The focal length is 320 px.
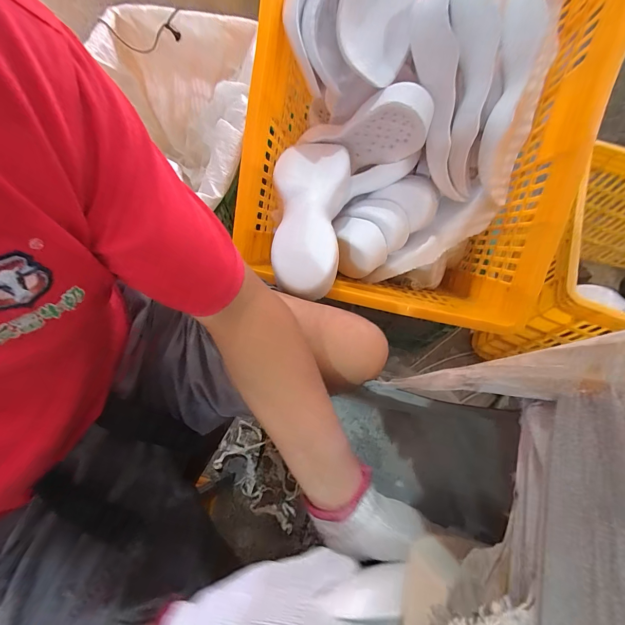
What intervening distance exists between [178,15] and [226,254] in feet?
3.661

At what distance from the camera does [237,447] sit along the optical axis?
95.6 cm

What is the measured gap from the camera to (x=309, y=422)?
31.2 cm

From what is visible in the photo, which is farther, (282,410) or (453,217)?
(453,217)

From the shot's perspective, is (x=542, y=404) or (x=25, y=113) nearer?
(x=542, y=404)

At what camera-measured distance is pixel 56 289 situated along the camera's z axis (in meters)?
0.216

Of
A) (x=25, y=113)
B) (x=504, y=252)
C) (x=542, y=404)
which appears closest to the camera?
(x=542, y=404)

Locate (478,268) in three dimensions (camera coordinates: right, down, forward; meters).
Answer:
(0.348, -0.092, 0.681)

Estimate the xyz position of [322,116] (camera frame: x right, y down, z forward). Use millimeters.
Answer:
(23, -450, 744)

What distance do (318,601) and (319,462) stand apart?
0.100 meters

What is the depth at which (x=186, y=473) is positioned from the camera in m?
0.451

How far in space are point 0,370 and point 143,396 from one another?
180 millimetres

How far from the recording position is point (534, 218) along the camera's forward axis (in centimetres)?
51.5

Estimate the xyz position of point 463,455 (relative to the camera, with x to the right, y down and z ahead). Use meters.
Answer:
(0.255, 0.242, 0.549)

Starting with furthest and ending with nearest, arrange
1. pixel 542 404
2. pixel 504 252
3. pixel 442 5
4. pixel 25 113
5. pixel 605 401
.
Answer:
pixel 504 252 > pixel 442 5 > pixel 25 113 > pixel 542 404 > pixel 605 401

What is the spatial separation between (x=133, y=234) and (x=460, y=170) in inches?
21.49

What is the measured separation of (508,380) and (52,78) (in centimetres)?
27.5

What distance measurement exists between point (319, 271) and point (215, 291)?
7.90 inches

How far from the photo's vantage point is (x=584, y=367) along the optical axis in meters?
0.120

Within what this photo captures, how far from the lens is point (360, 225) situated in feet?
1.873

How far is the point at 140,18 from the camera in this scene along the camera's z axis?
0.977 m

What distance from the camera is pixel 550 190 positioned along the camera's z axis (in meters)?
0.496
